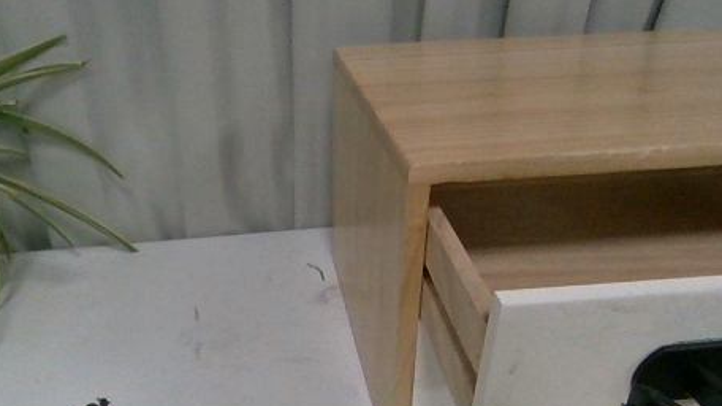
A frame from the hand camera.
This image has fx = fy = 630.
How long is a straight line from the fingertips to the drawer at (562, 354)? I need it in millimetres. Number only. 169
